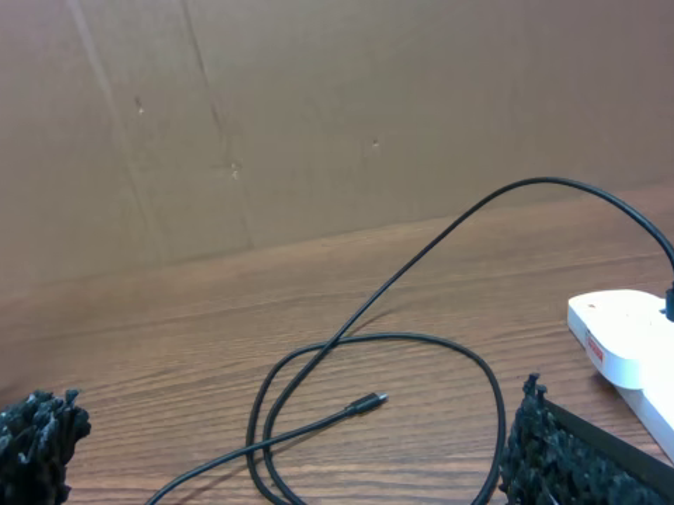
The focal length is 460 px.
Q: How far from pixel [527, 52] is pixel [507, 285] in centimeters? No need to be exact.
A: 28 cm
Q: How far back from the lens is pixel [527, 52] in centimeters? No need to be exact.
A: 54 cm
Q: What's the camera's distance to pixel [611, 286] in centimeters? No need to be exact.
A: 42 cm
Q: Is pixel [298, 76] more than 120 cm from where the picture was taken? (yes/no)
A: No
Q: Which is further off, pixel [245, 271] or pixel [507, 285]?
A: Pixel [245, 271]
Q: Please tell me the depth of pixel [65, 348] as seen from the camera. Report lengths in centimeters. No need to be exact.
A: 50 cm
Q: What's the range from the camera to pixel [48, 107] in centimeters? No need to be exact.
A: 58 cm
